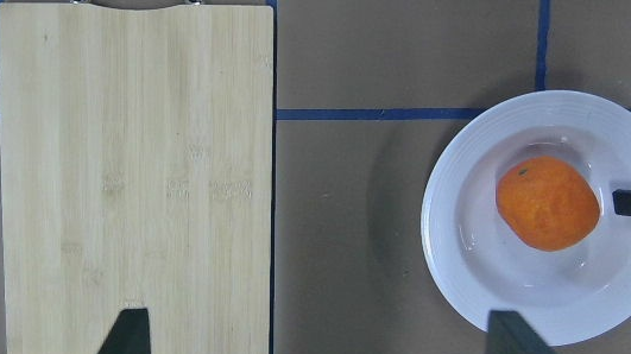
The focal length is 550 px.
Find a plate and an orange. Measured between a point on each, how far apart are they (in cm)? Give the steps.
Plate: pixel (572, 291), depth ≈ 49.7 cm
Orange: pixel (548, 202), depth ≈ 43.6 cm
Difference in the image plane ≈ 10.3 cm
Depth difference = 49.7 - 43.6 = 6.1 cm
Total distance = sqrt(difference in the image plane^2 + depth difference^2) = sqrt(10.3^2 + 6.1^2) = 12.0 cm
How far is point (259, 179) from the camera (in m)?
0.496
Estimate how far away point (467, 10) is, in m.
0.487
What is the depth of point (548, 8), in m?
0.486
